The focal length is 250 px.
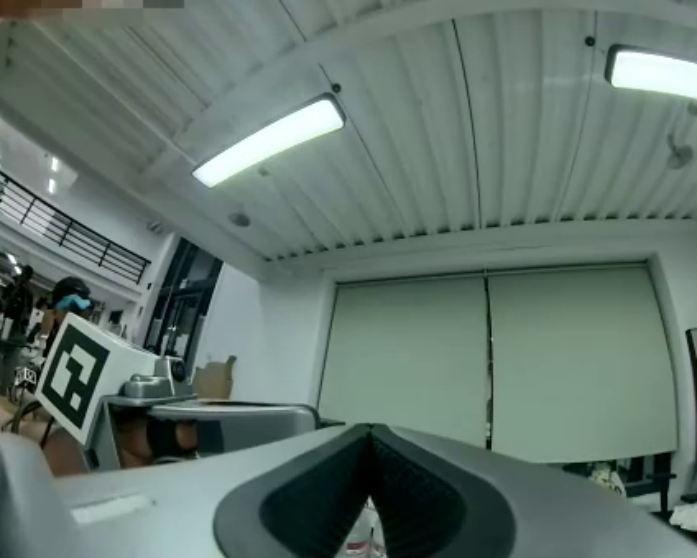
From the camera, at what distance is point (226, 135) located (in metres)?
1.754

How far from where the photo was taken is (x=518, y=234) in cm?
218.2

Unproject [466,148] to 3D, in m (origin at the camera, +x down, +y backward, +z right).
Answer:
(-0.981, -1.627, 0.840)

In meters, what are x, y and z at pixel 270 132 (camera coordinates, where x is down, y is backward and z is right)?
(-0.854, -1.350, -0.462)

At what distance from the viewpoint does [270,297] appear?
3.600 metres

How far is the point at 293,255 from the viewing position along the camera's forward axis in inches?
140.31

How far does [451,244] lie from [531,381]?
158.9 cm

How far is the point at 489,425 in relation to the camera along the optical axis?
181.5cm

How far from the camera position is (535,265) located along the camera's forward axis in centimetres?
220.0

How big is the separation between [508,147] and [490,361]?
1.877 metres

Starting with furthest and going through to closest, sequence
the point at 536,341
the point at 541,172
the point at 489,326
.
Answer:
1. the point at 489,326
2. the point at 536,341
3. the point at 541,172

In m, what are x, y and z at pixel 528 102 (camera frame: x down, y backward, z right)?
(-1.152, -1.177, 1.087)

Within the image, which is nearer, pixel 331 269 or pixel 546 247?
pixel 546 247

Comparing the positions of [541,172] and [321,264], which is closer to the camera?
[541,172]

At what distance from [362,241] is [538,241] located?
6.357 ft

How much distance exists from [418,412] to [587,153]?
2.702 meters

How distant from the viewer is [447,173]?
1.871 meters

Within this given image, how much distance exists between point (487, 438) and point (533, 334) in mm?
1087

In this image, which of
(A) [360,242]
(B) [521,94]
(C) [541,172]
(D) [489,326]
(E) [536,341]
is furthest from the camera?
(A) [360,242]

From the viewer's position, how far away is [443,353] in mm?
2337

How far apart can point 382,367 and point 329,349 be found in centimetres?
73.2

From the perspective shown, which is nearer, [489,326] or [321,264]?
[489,326]

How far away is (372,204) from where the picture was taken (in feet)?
7.800
